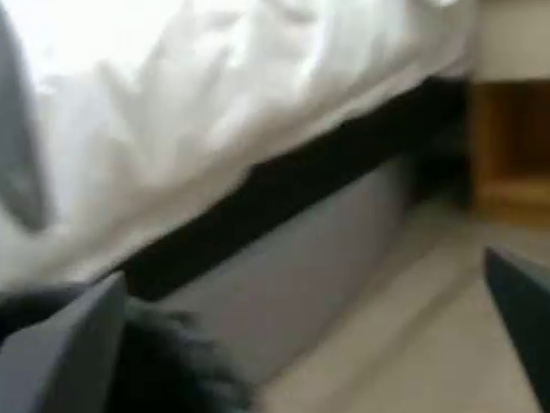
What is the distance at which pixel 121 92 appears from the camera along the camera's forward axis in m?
0.69

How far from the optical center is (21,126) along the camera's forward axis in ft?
2.00

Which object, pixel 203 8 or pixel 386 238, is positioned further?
pixel 386 238

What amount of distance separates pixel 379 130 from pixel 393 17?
183 millimetres

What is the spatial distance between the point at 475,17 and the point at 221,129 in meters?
0.75

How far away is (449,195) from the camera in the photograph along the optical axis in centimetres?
156.2

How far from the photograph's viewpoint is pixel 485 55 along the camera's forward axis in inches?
49.90

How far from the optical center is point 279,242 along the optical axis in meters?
0.97

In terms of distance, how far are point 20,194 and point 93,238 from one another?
99 millimetres

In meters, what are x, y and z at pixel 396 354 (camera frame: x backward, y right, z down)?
(-0.957, 0.217, 0.199)

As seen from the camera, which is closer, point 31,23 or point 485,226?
point 31,23

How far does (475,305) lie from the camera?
41.29 inches

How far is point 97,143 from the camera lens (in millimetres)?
664

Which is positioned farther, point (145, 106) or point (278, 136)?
point (278, 136)

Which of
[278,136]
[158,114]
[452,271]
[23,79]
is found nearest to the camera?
[23,79]

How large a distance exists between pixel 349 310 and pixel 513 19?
608 mm

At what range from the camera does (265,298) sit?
944 millimetres

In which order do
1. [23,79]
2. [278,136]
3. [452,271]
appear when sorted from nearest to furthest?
[23,79], [278,136], [452,271]

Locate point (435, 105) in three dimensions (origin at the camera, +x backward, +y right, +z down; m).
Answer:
(-1.330, 0.393, -0.186)

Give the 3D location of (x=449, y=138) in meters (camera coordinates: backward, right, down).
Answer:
(-1.698, 0.546, -0.158)

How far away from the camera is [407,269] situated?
122.0cm

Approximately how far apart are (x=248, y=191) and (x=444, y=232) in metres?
0.65
